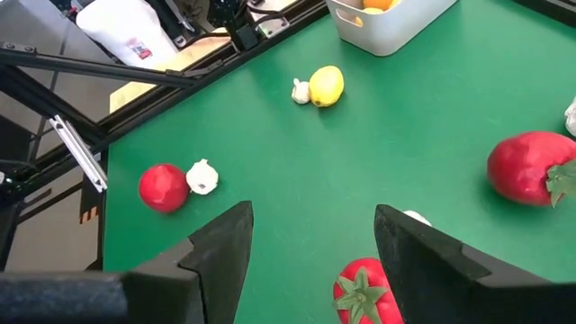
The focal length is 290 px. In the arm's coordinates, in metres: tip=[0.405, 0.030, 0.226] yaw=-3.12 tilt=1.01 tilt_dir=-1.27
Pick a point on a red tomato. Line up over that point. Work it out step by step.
Red tomato: at (531, 170)
Spot straight below the gripper: (383, 290)
Gap right in the image: about 0.136 m
Gap up in the image: about 0.086 m
Image right, in the arm's axes = (cos(yaw), sin(yaw)) = (cos(-3.12), sin(-3.12)) = (-1.000, -0.022)
Image up, in the arm's axes = (-sin(yaw), cos(yaw)) = (0.022, -1.000)
Move = gap right * image right + gap up * image up = 0.136 * (-1.000, -0.022) + 0.086 * (0.022, -1.000) = (-0.134, -0.089) m
Goal = tip + move = (0.405, 0.030) + (-0.134, -0.089) = (0.271, -0.059) m
Distance to move = sqrt((-0.134)^2 + (-0.089)^2) = 0.161 m
Lined up before moving (within 0.02 m)? 0.161 >= 0.02, so no
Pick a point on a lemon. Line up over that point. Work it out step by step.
Lemon: at (327, 80)
Spot straight below the gripper: (383, 290)
Gap right in the image: about -0.031 m
Gap up in the image: about 0.284 m
Image right, in the arm's axes = (cos(yaw), sin(yaw)) = (cos(-3.12), sin(-3.12)) = (-1.000, -0.022)
Image up, in the arm's axes = (-sin(yaw), cos(yaw)) = (0.022, -1.000)
Move = gap right * image right + gap up * image up = -0.031 * (-1.000, -0.022) + 0.284 * (0.022, -1.000) = (0.037, -0.283) m
Goal = tip + move = (0.405, 0.030) + (0.037, -0.283) = (0.442, -0.253) m
Distance to move = sqrt(0.037^2 + (-0.283)^2) = 0.285 m
Lined up before moving (within 0.02 m)? 0.285 >= 0.02, so no
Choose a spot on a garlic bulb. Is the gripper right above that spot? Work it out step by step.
Garlic bulb: at (201, 175)
Spot straight below the gripper: (383, 290)
Gap right in the image: about -0.223 m
Gap up in the image: about 0.171 m
Image right, in the arm's axes = (cos(yaw), sin(yaw)) = (cos(-3.12), sin(-3.12)) = (-1.000, -0.022)
Image up, in the arm's axes = (-sin(yaw), cos(yaw)) = (0.022, -1.000)
Move = gap right * image right + gap up * image up = -0.223 * (-1.000, -0.022) + 0.171 * (0.022, -1.000) = (0.227, -0.166) m
Goal = tip + move = (0.405, 0.030) + (0.227, -0.166) = (0.632, -0.136) m
Distance to move = sqrt(0.227^2 + (-0.166)^2) = 0.281 m
Lined up (within 0.02 m)? 0.281 >= 0.02, so no
